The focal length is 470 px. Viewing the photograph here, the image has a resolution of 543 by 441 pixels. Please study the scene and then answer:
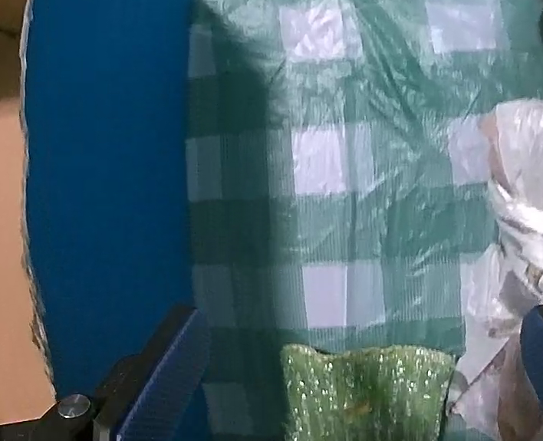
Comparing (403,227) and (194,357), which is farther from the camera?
(403,227)

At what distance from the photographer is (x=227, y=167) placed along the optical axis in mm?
212

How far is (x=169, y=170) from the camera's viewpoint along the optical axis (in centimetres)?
20.1

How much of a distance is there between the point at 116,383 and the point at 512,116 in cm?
14.7

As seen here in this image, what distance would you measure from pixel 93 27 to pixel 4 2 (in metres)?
0.102

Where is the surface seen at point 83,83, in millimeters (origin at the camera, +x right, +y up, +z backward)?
(-60, 40, -134)

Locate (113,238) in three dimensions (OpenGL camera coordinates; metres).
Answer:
(-0.056, -0.007, -0.159)

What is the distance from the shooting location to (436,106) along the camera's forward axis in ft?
0.612

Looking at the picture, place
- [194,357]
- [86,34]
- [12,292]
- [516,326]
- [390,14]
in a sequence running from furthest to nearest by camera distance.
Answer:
[12,292]
[390,14]
[516,326]
[86,34]
[194,357]

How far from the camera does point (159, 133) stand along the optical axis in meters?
0.190

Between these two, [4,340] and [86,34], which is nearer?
[86,34]

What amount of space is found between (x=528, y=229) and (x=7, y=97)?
27.9 centimetres

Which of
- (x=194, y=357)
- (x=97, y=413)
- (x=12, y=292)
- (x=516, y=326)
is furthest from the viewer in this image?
(x=12, y=292)

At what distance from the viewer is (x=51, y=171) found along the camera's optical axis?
0.124m

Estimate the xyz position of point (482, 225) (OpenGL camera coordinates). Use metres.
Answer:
(0.089, -0.003, -0.185)

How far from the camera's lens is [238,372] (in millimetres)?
218

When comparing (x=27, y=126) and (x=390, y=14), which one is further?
(x=390, y=14)

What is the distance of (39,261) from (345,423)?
0.143m

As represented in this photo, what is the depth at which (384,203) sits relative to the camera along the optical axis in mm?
195

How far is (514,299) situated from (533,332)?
63 millimetres

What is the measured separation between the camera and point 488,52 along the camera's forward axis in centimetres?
17.8

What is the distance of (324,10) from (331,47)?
19 mm

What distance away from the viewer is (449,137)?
0.186 meters
